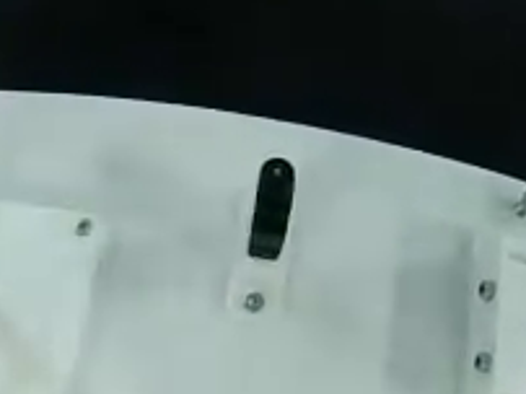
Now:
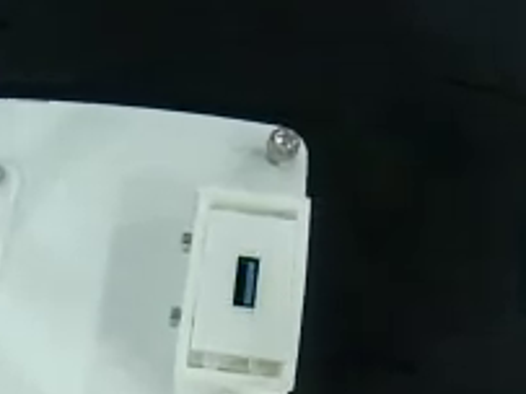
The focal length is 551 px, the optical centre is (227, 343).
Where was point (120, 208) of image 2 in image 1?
[397, 248]
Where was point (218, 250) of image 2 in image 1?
[518, 299]
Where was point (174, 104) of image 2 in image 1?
[423, 146]
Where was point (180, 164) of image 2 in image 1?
[446, 209]
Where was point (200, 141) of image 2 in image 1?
[460, 188]
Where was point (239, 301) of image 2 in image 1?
out of view
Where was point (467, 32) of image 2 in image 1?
out of view
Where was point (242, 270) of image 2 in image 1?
out of view
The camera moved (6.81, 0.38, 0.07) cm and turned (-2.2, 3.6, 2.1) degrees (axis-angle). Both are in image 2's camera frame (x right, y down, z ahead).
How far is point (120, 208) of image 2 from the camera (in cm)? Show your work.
Same point in image 1: (397, 248)
Lens distortion: too large to triangulate
Depth: about 15.1 cm
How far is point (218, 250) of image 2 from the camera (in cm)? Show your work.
Same point in image 1: (518, 299)
Lens distortion: too large to triangulate
Depth: about 13.0 cm
